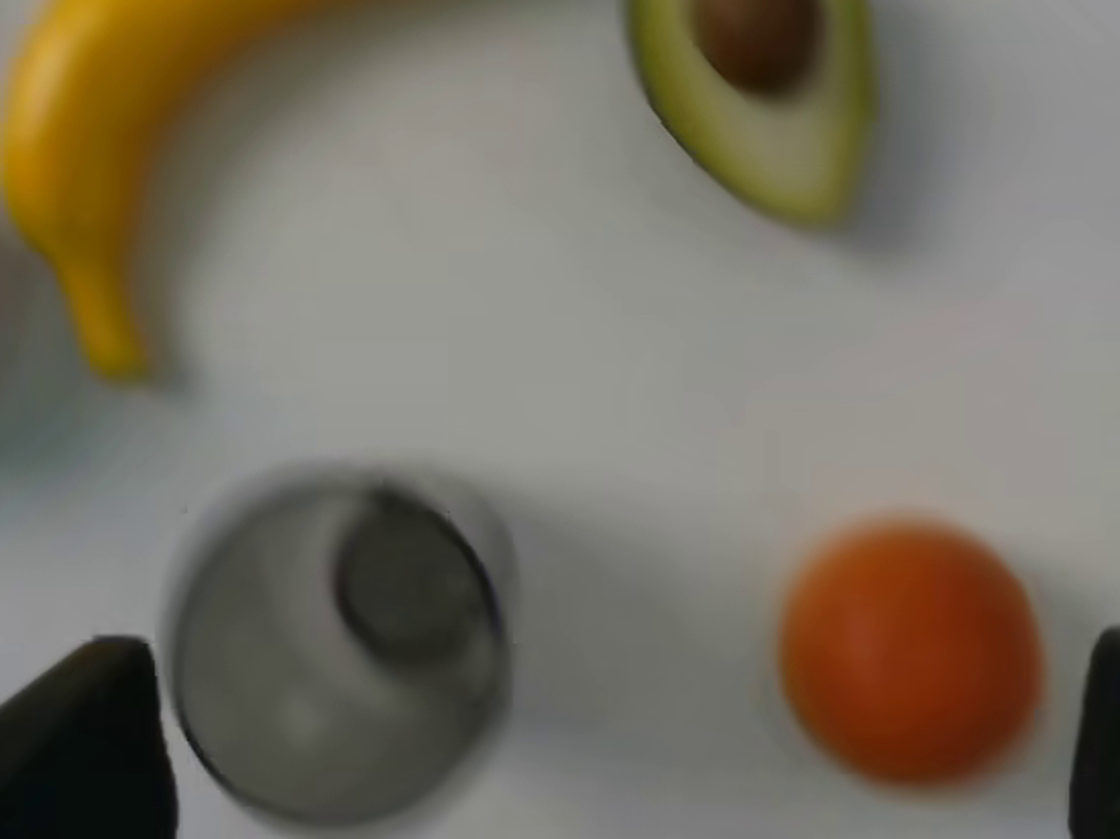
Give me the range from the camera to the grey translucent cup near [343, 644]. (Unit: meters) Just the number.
0.299

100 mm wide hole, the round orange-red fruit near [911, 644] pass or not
Yes

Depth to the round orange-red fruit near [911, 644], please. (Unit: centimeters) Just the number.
31.4

